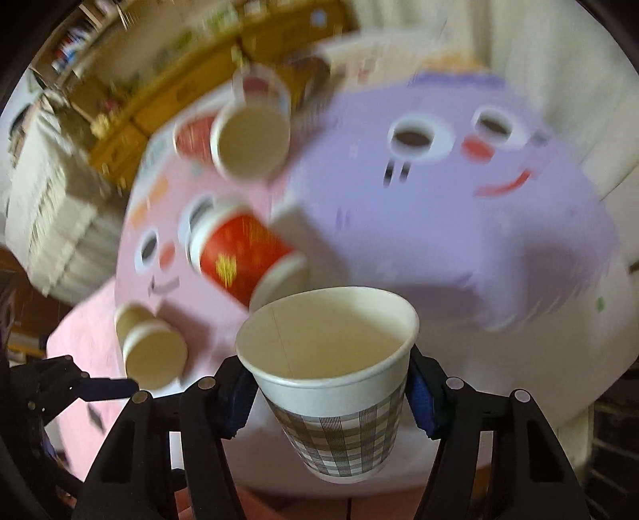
depth difference (the spot at pixel (139, 256) farther than the spot at pixel (485, 271))	97 mm
depth difference (the spot at pixel (371, 116) farther than the spot at pixel (358, 459))	144 mm
distance between the spot at pixel (358, 459) and the spot at pixel (139, 256)	328 mm
Distance (the spot at pixel (395, 163), the spot at pixel (385, 194))	39 mm
depth of the spot at pixel (385, 194)	198 mm
distance between the spot at pixel (485, 271) and the spot at pixel (417, 177)	99 mm
camera range to the spot at pixel (417, 177)	196 mm
the spot at pixel (395, 163) camera depth	206 mm
